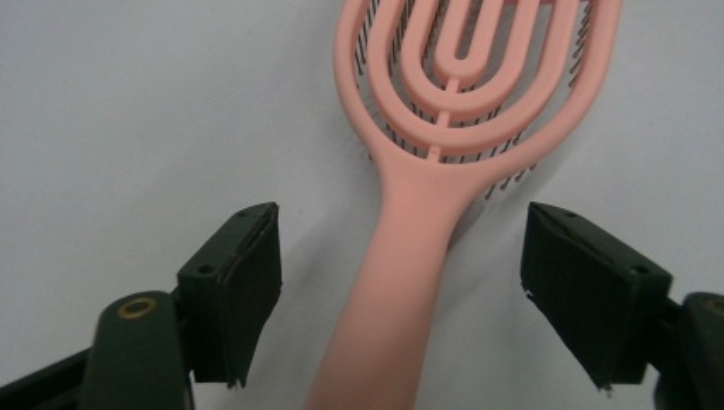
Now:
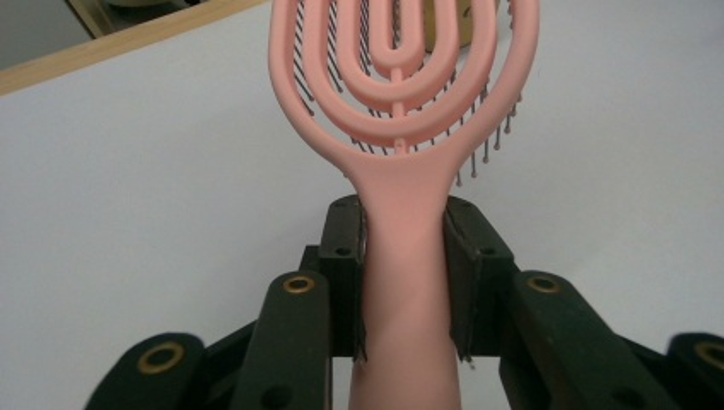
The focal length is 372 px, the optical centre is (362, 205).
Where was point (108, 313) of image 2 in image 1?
[32, 182]
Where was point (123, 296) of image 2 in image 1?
[45, 155]
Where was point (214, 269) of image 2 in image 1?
[170, 92]
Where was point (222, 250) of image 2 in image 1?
[173, 65]
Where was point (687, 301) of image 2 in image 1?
out of view
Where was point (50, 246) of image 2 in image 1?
out of view
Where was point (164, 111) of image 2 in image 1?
out of view
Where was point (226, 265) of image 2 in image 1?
[186, 84]
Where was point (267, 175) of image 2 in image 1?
out of view
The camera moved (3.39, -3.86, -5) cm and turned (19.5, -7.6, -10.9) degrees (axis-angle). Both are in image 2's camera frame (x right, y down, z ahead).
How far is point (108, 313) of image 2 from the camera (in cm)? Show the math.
In image 1: (32, 182)
Lens distortion: small
Without the rotation = (32, 182) rotated by (-19.5, 7.6, 10.9) degrees = (106, 253)
Parallax in y = 253 - 313 = -60 px
Pixels from centre = 253 - 205 = 48 px
Depth = (focal length · move down - pixels from centre · move ahead) / parallax = (372 · (-3.86) - 48 · (-5)) / (-60) = (-1435.92 - (-240)) / (-60) = -1195.92 / (-60) = 19.9 cm
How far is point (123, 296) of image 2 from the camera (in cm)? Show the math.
In image 1: (45, 155)
Lens distortion: small
Without the rotation = (45, 155) rotated by (-19.5, 7.6, 10.9) degrees = (127, 232)
Parallax in y = 232 - 296 = -64 px
Pixels from centre = 232 - 205 = 27 px
Depth = (focal length · move down - pixels from centre · move ahead) / parallax = (372 · (-3.86) - 27 · (-5)) / (-64) = (-1435.92 - (-135)) / (-64) = -1300.92 / (-64) = 20.3 cm
